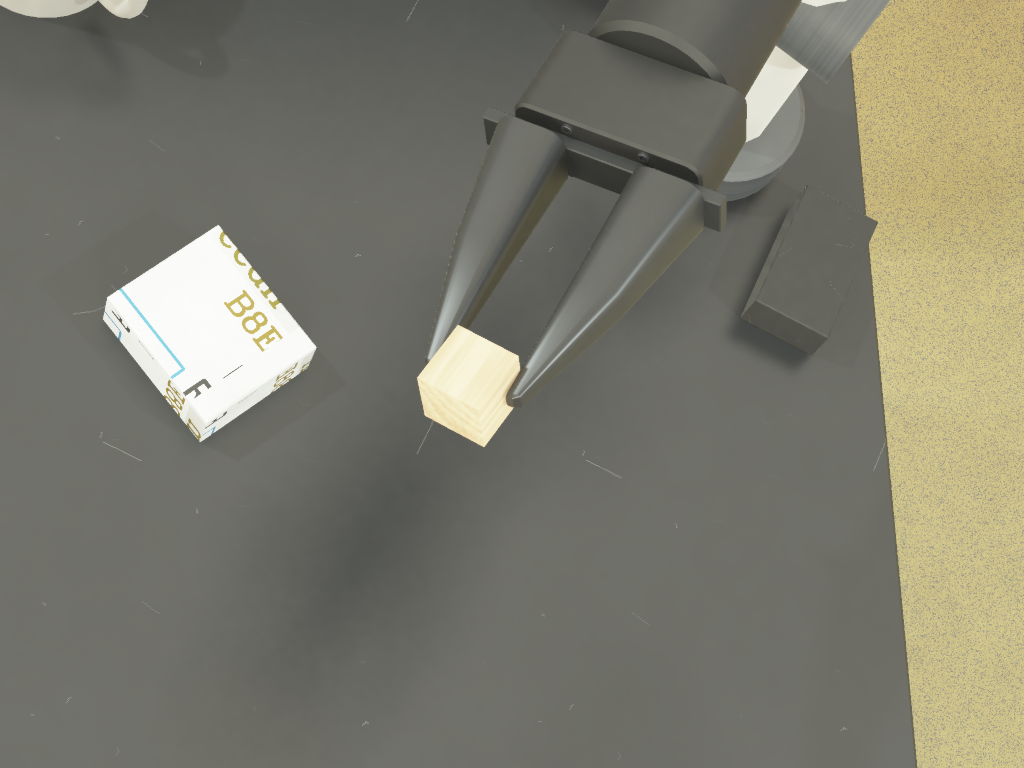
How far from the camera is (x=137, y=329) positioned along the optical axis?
1227 mm

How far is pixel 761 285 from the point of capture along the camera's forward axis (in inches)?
52.11

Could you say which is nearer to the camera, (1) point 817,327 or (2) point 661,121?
(2) point 661,121

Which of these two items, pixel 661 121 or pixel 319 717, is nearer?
pixel 661 121

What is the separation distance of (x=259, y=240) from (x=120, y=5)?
0.463 ft

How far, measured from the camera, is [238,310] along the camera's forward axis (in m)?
1.243

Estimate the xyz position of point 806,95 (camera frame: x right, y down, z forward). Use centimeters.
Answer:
(16.8, -16.4, 140.0)

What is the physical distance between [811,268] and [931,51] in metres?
1.210

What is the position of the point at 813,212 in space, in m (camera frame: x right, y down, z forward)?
(0.165, -0.094, 1.343)

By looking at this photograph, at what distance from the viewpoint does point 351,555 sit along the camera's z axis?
1246 mm

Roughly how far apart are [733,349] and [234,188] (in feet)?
0.925

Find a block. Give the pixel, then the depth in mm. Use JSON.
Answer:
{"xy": [468, 385], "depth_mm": 928}

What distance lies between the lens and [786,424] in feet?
4.353

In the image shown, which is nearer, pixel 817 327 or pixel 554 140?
pixel 554 140

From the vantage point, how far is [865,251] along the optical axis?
1.343 m

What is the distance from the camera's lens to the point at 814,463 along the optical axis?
1.323 metres

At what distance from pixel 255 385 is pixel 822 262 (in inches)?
12.63

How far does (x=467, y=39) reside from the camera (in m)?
1.363
